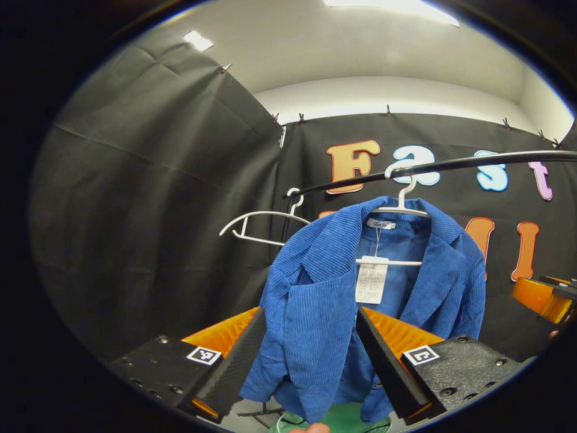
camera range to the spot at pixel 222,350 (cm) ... 8
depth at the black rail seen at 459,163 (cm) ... 21
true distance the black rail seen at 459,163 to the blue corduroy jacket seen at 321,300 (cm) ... 33
